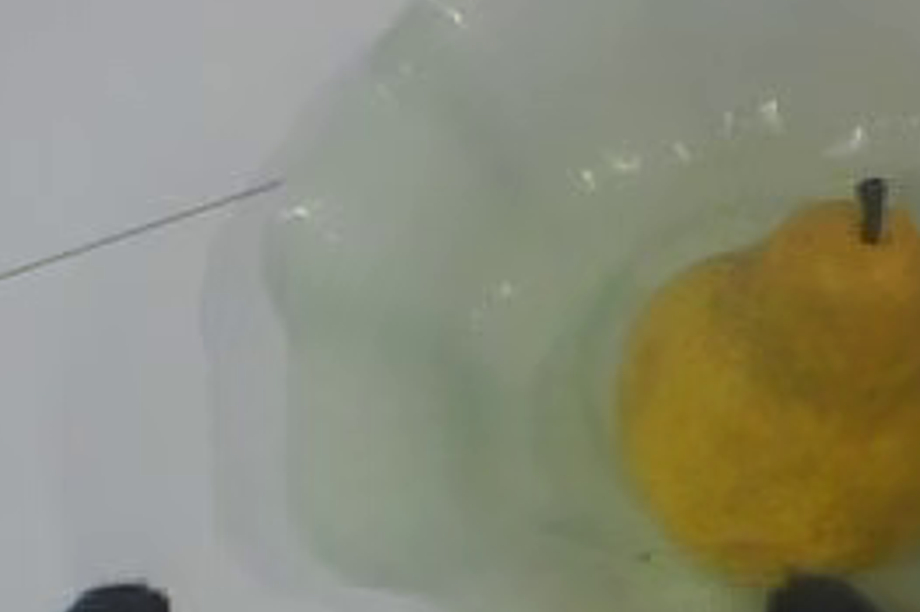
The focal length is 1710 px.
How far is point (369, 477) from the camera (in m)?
0.358
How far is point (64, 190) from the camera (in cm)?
47.3
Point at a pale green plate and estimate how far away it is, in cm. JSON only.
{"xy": [701, 47], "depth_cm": 42.1}
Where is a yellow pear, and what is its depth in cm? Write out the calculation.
Location: (813, 414)
Edges: (723, 255), (884, 558)
Size in pixels = √((884 - 723)² + (558 - 255)²) = 343 px
True size ≈ 6.7 cm
Depth = focal length × true size / size in pixels = 1710 × 6.7 / 343 = 33.4 cm
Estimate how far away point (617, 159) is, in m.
0.426
